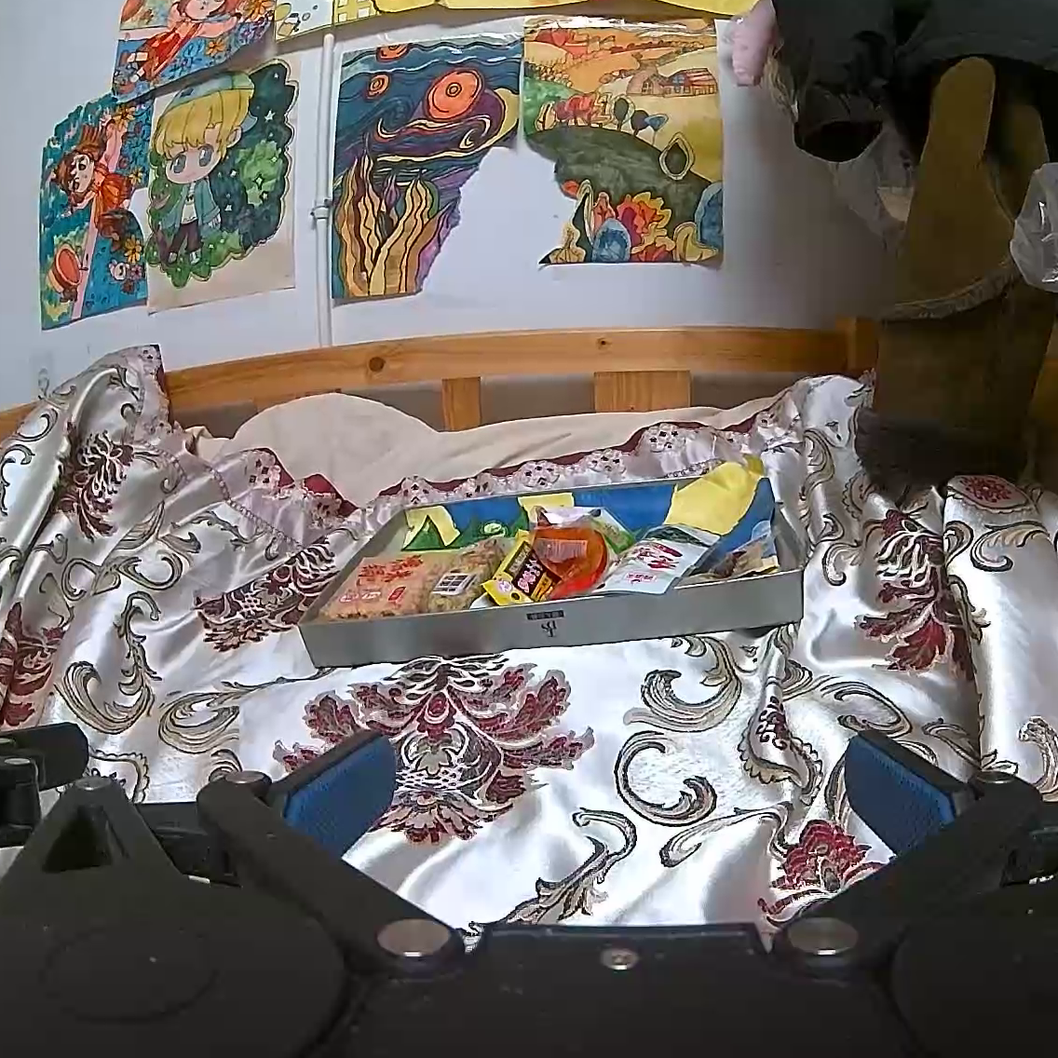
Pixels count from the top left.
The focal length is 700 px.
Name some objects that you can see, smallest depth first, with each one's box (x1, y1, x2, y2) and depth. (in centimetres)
gray shallow box: [299, 506, 806, 668]; 43.8 cm
brown boot: [861, 59, 1056, 485]; 44.1 cm
snack packet: [689, 521, 780, 581]; 45.2 cm
snack packet: [484, 532, 556, 605]; 48.4 cm
snack packet: [593, 524, 719, 593]; 49.0 cm
snack packet: [323, 551, 457, 619]; 49.3 cm
snack packet: [425, 537, 509, 613]; 50.1 cm
yellow cloth: [666, 455, 764, 536]; 63.6 cm
colorful drawing: [40, 95, 153, 329]; 71.2 cm
colorful drawing: [332, 36, 522, 299]; 75.8 cm
colorful drawing: [522, 19, 723, 264]; 77.2 cm
colorful drawing: [146, 61, 296, 310]; 77.3 cm

